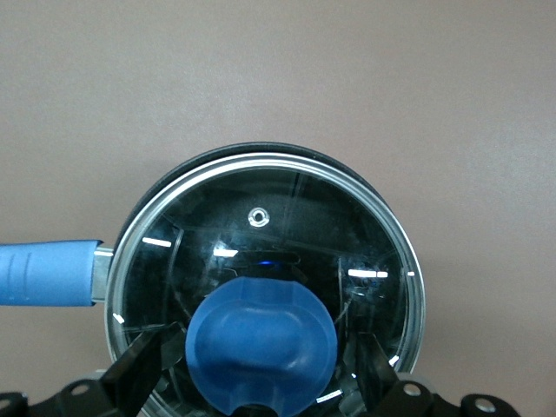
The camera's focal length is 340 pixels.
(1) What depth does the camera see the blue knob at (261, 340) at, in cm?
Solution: 12.9 cm
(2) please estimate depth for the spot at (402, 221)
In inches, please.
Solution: 10.6 in
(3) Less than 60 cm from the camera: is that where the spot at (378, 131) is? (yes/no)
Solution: yes
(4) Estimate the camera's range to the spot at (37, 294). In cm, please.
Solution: 18.7 cm
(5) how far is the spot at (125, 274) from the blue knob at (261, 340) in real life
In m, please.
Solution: 0.082 m
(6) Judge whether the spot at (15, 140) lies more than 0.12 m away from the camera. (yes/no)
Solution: yes
